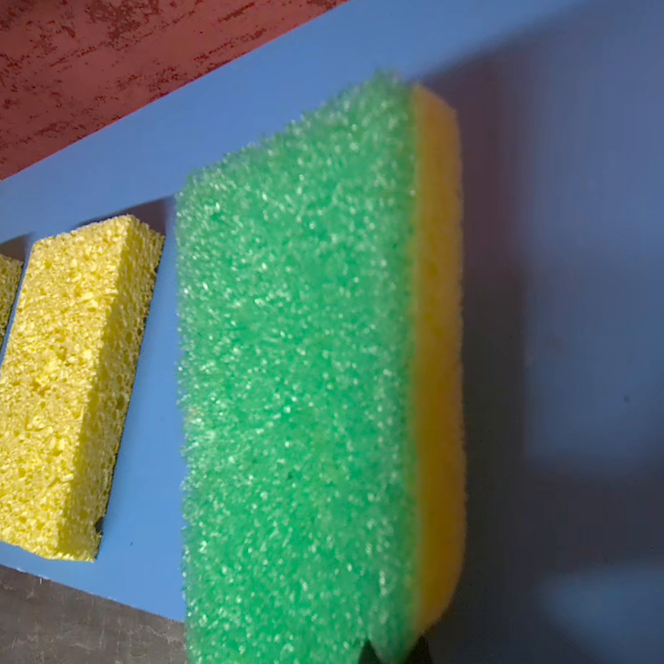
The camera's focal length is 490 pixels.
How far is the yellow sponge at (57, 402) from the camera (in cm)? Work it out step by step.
Physical size: about 11.9 cm
Edges: (26, 548), (96, 223)
Apparent size = sqrt((96 - 26)^2 + (548 - 223)^2) = 332 px
Depth = focal length * physical size / apparent size = 490 * 11.9 / 332 = 17.6 cm
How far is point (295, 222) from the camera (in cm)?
11.0
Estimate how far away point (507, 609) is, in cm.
10.5
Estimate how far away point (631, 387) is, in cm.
10.2
